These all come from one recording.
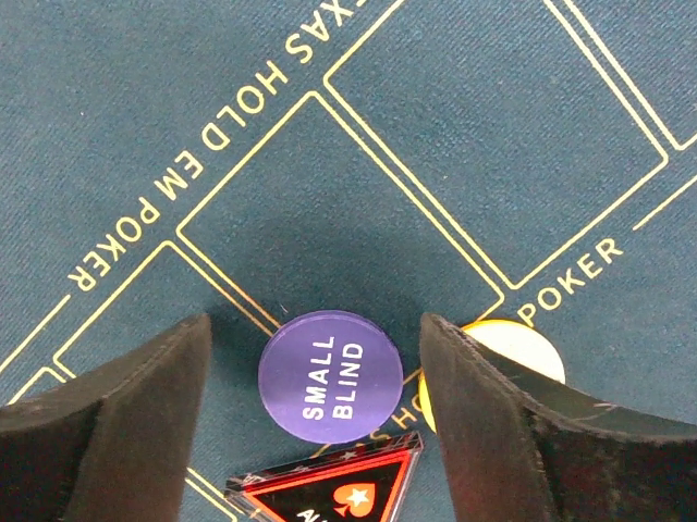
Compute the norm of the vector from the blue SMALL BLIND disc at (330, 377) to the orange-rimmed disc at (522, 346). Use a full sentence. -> The distance separating the blue SMALL BLIND disc at (330, 377) and the orange-rimmed disc at (522, 346) is roughly 6.3 cm.
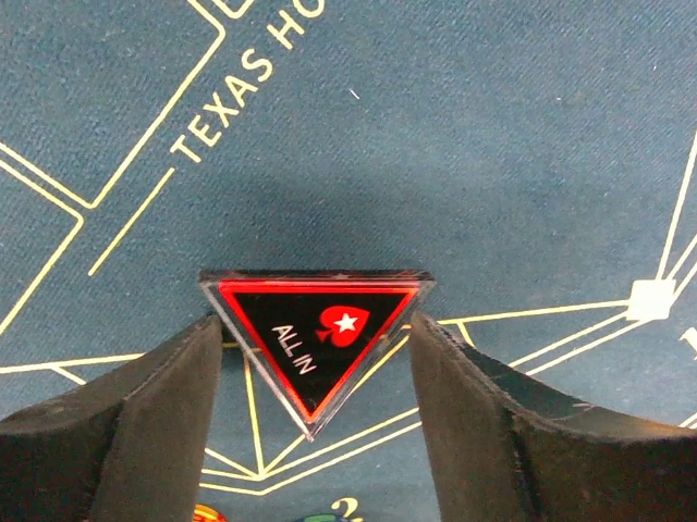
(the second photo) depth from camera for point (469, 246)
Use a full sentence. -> From where the picture was taken, point (469, 246) is about 15.2 cm away.
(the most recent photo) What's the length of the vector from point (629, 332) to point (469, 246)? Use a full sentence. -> A straight line from point (629, 332) to point (469, 246) would be 7.7 cm long.
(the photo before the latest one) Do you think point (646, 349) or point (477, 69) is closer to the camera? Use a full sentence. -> Looking at point (646, 349) and point (477, 69), the camera sits closer to point (477, 69).
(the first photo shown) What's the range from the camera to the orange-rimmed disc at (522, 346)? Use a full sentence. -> The orange-rimmed disc at (522, 346) sits 15.7 cm from the camera.
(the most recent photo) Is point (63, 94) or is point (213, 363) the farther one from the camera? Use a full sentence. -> Of the two, point (63, 94) and point (213, 363), the farther is point (213, 363).
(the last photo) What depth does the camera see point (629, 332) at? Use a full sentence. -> Relative to the camera, point (629, 332) sits at a depth of 17.9 cm.
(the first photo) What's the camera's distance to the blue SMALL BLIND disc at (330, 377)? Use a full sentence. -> The blue SMALL BLIND disc at (330, 377) lies at roughly 15.5 cm from the camera.
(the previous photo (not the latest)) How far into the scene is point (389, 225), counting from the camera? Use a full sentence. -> In camera coordinates, point (389, 225) has a depth of 14.7 cm.
